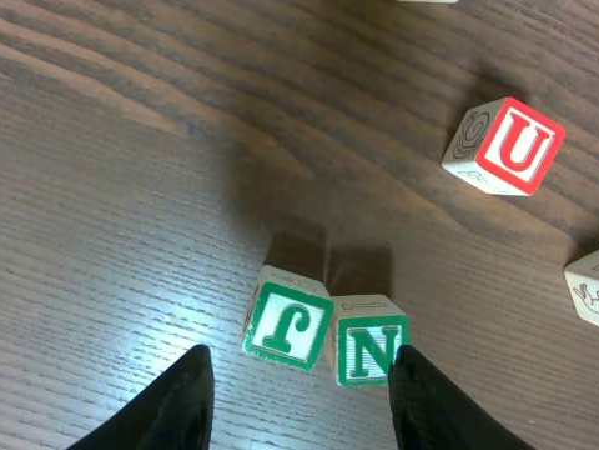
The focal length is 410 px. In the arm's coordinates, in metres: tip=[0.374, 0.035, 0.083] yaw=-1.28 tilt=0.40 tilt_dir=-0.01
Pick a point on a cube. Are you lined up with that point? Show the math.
Cube: at (288, 318)
Where the gripper would land: (276, 301)
Error right in the picture ≈ 0.004 m
Error up in the picture ≈ -0.007 m
Picture right, in the arm's axes = (cos(yaw), sin(yaw)) = (cos(-1.28), sin(-1.28)) = (0.287, -0.958)
Picture up, in the arm's axes = (-sin(yaw), cos(yaw)) = (0.958, 0.287)
Move = error right × picture right + error up × picture up = 0.004 × (0.287, -0.958) + (-0.007) × (0.958, 0.287) = (-0.006, -0.006) m
Target = tip + move = (0.374, 0.035) + (-0.006, -0.006) = (0.368, 0.029) m
Length of the move = √((-0.006)² + (-0.006)²) = 0.008 m
Lined up (within 0.02 m)? 0.008 < 0.02, so yes
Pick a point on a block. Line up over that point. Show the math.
Block: at (508, 139)
Where the gripper would land: (276, 301)
Error right in the picture ≈ 0.091 m
Error up in the picture ≈ 0.064 m
Picture right, in the arm's axes = (cos(yaw), sin(yaw)) = (cos(-1.28), sin(-1.28)) = (0.287, -0.958)
Picture up, in the arm's axes = (-sin(yaw), cos(yaw)) = (0.958, 0.287)
Move = error right × picture right + error up × picture up = 0.091 × (0.287, -0.958) + 0.064 × (0.958, 0.287) = (0.087, -0.069) m
Target = tip + move = (0.374, 0.035) + (0.087, -0.069) = (0.461, -0.034) m
Length of the move = √(0.087² + (-0.069)²) = 0.111 m
Lined up already (within 0.02 m)? 0.111 ≥ 0.02, so no
